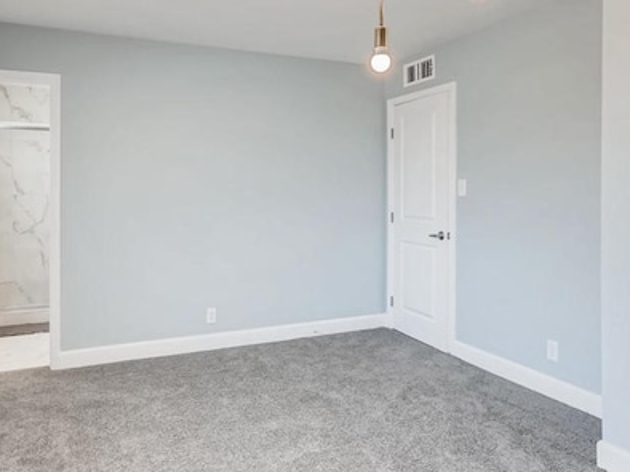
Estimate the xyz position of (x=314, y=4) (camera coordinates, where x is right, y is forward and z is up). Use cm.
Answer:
(-1, 316, 145)

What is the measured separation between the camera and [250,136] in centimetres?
431

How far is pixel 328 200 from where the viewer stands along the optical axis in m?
4.67

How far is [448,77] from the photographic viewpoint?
4.05 meters

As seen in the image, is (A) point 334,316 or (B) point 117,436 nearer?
(B) point 117,436

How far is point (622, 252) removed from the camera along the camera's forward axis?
7.84 feet

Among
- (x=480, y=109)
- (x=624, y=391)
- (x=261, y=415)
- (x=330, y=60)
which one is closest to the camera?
(x=624, y=391)

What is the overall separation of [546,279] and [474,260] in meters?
0.63

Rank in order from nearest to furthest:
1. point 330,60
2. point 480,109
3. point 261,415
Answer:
point 261,415, point 480,109, point 330,60

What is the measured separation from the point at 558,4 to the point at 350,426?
2771mm

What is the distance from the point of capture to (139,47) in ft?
12.7

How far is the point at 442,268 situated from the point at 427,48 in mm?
1790

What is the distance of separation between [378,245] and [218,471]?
285cm

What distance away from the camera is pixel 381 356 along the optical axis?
413 centimetres

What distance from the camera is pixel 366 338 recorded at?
15.1 feet

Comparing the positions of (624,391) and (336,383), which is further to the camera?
(336,383)

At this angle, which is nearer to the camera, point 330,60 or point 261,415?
point 261,415

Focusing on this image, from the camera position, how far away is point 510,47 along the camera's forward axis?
350 centimetres

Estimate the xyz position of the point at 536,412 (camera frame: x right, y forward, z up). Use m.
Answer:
(1.28, 3.14, -1.01)

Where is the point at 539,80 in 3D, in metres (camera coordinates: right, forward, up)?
(1.43, 3.32, 1.00)

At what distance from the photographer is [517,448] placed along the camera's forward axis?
2.69 metres

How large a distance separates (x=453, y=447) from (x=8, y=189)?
15.7 feet

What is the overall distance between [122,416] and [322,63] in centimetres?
324
